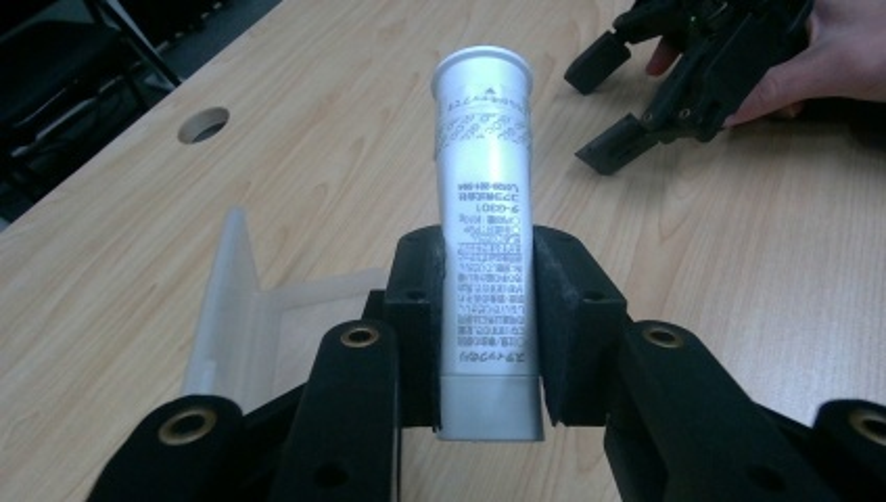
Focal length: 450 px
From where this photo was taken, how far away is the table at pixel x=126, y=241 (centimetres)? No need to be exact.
33 centimetres.
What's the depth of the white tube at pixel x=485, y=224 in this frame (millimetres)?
99 millimetres.
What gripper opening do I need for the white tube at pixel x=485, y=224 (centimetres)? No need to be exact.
2 centimetres.
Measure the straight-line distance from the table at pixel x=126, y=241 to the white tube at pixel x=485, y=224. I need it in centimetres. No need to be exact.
33 centimetres.
